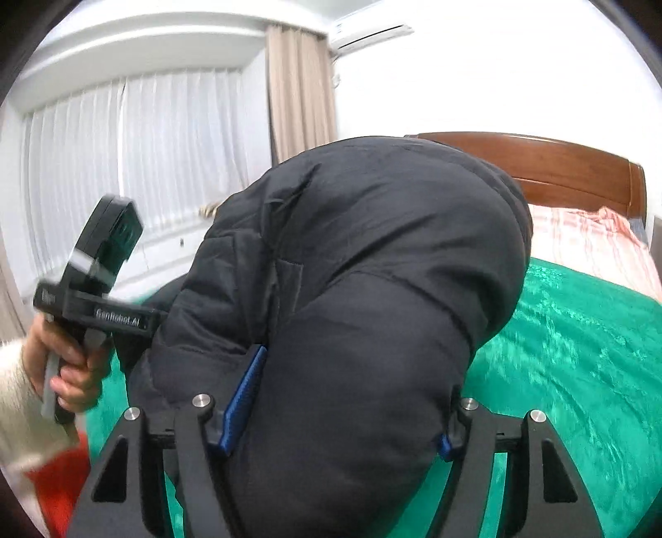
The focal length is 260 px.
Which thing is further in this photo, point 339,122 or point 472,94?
point 339,122

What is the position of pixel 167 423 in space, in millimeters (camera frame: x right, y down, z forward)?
(-54, 45, 60)

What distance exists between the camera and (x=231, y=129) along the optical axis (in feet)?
6.56

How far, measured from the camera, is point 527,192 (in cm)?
117.4

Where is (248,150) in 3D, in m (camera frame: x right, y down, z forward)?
(-0.852, -1.324, 2.177)

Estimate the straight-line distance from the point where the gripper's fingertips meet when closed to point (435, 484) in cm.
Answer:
19.7

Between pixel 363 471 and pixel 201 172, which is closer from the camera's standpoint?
pixel 363 471

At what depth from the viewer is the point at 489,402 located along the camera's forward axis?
0.856ft

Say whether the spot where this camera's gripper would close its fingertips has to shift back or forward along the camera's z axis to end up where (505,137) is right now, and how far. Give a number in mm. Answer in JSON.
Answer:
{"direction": "forward", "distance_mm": 1058}

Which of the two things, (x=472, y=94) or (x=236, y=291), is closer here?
(x=236, y=291)

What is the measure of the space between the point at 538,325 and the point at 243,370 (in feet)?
1.75

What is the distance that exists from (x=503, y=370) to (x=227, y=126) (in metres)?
2.67

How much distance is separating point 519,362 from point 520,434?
1.167ft

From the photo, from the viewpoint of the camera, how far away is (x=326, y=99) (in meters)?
1.96

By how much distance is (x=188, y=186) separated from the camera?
1.94 meters

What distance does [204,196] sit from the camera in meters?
2.09

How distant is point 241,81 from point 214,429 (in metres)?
2.88

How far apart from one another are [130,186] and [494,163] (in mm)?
2802

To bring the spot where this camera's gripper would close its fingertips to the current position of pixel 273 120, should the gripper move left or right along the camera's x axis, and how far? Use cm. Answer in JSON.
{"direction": "left", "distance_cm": 51.1}

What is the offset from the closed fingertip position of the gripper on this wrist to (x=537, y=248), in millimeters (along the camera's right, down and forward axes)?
(889, -192, 718)

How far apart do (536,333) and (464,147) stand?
5.206 ft

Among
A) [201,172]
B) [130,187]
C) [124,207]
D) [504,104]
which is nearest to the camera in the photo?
[124,207]

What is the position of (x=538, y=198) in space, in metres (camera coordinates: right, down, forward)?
(1.255, -0.531, 1.127)

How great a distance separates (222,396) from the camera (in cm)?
7.2

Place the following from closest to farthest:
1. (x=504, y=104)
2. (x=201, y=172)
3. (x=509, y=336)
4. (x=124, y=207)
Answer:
1. (x=124, y=207)
2. (x=509, y=336)
3. (x=504, y=104)
4. (x=201, y=172)

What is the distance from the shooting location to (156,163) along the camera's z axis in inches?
63.90

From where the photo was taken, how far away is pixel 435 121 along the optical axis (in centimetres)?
153.9
